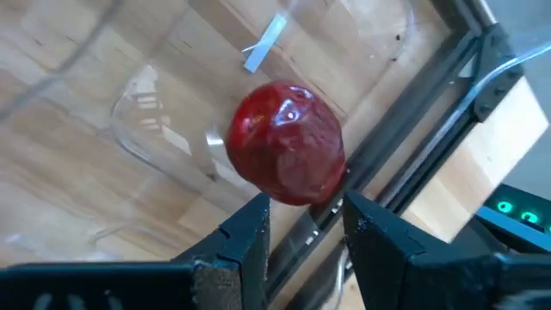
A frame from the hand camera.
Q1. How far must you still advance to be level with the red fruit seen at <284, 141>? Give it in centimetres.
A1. 5.3

